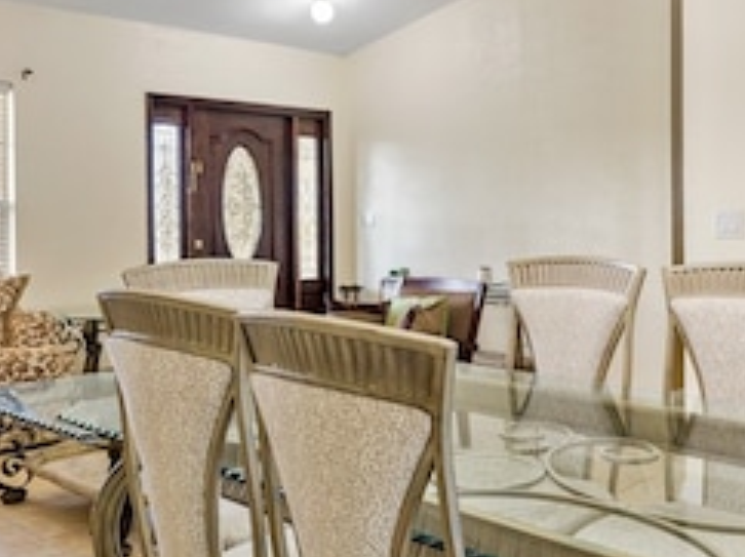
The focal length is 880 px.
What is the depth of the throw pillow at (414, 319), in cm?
441.6
